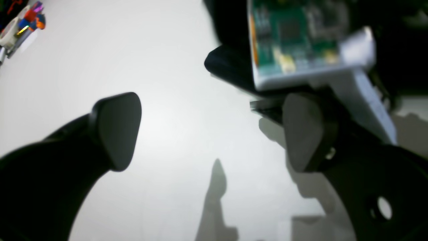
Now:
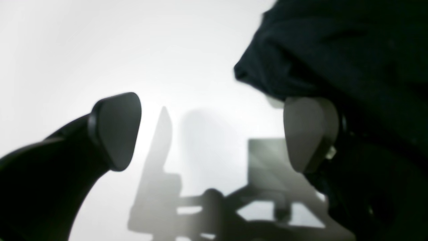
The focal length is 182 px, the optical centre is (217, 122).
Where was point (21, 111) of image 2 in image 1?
[90, 90]
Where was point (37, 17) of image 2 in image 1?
[110, 43]
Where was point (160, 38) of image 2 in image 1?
[173, 55]
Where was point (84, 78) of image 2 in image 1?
[131, 73]
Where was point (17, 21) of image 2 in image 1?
[97, 44]
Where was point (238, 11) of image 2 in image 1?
[211, 43]
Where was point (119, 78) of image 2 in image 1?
[149, 73]
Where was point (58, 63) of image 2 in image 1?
[117, 66]
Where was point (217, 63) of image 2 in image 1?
[199, 66]
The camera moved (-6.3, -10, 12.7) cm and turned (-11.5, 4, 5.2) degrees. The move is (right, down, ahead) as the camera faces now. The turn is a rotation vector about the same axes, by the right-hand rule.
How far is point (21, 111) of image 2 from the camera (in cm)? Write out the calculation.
Match in image 1: (90, 90)
Lens distortion: too large to triangulate
Estimated depth ≈ 21.6 cm
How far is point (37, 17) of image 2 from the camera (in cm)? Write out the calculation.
Match in image 1: (110, 43)
Lens distortion: too large to triangulate
Estimated depth ≈ 22.1 cm
